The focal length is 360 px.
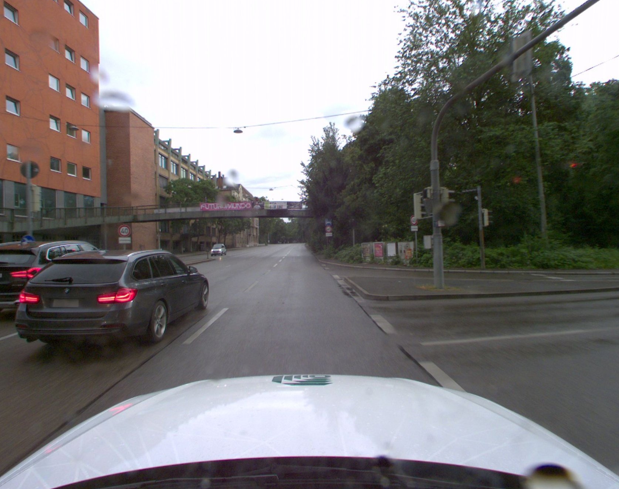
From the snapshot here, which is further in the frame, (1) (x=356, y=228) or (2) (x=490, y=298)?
(1) (x=356, y=228)

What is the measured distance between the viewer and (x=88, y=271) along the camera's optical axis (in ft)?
13.5

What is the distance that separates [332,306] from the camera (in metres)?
8.65

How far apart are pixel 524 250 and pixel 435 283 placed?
11.4 meters

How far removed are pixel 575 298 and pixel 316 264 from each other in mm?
16908

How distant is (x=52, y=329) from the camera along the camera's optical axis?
4.10m

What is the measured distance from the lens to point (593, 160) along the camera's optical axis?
33720 mm

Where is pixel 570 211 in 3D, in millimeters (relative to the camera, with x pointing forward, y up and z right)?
(32371, 2892, 22819)

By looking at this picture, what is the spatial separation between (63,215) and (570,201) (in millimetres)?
44749

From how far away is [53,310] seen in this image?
411cm

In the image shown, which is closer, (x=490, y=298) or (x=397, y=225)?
(x=490, y=298)

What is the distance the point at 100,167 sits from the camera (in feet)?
144

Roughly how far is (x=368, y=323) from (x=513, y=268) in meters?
15.4

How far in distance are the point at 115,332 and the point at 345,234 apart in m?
26.9

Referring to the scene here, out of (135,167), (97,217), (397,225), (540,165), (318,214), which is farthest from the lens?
(135,167)

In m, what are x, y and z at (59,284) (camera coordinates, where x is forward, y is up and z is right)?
(4.25, -0.47, -3.04)

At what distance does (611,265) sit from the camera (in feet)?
65.5

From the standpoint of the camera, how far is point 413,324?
6.80m

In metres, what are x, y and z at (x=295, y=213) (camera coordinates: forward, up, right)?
(42.78, 3.66, -1.78)

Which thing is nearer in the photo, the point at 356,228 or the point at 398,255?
the point at 398,255

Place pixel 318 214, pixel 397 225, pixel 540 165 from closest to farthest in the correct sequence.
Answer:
pixel 540 165 < pixel 397 225 < pixel 318 214

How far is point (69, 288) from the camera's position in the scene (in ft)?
13.9

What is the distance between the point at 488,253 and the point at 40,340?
20.6 m
